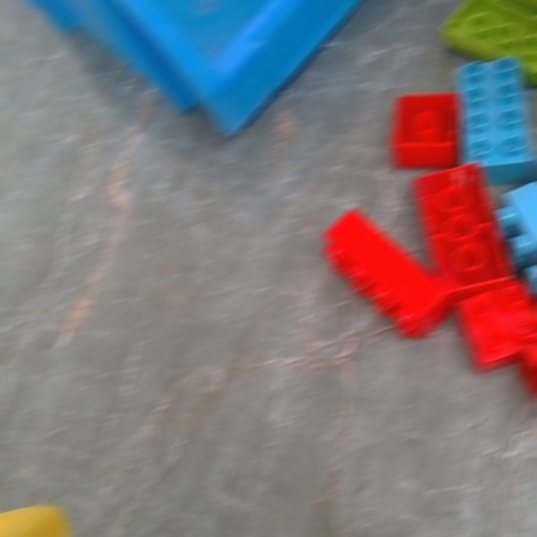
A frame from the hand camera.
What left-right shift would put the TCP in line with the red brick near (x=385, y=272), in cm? 2.0 centimetres to the right.
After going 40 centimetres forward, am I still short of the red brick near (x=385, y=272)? No.
